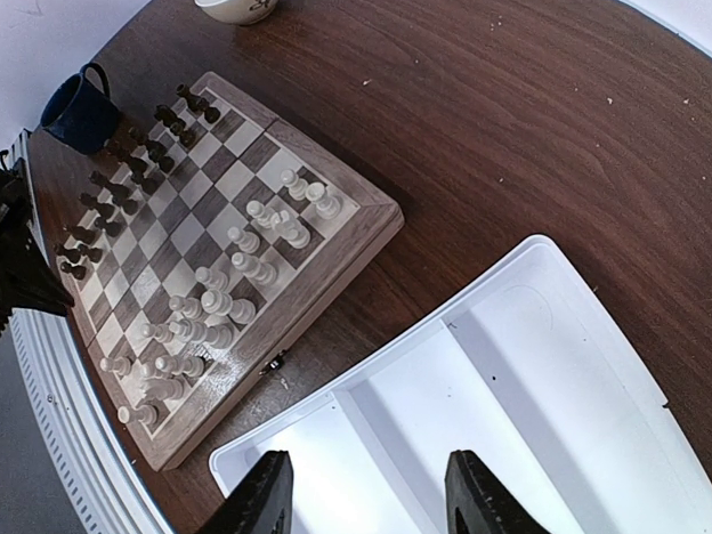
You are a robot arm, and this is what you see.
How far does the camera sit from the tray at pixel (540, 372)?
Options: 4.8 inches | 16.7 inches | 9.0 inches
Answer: 9.0 inches
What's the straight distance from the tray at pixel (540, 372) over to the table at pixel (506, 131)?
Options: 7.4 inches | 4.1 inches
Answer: 7.4 inches
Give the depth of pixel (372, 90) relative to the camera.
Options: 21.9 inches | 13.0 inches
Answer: 13.0 inches
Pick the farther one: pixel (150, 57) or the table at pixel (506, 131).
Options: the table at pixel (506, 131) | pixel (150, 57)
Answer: pixel (150, 57)
